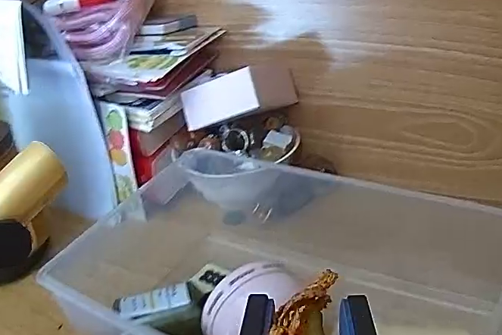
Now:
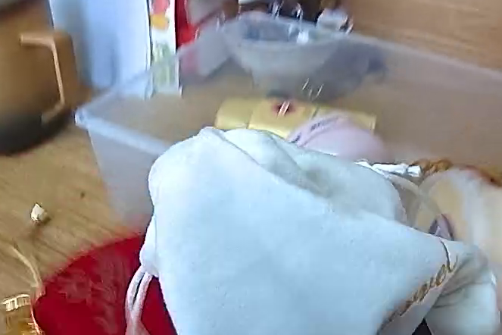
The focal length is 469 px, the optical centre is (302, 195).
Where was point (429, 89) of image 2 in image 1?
[361, 212]
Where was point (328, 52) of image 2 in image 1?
[271, 179]
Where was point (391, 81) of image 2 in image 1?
[330, 202]
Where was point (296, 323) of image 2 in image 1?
out of view
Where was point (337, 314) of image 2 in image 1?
out of view
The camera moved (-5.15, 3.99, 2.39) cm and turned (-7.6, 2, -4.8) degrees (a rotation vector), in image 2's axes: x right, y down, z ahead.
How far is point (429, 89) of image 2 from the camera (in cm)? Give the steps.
In image 1: (361, 212)
Lens distortion: too large to triangulate
Depth by eye ≈ 28.4 cm
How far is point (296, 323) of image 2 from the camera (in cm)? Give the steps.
In image 1: out of view, so can't triangulate
Depth by eye ≈ 8.9 cm
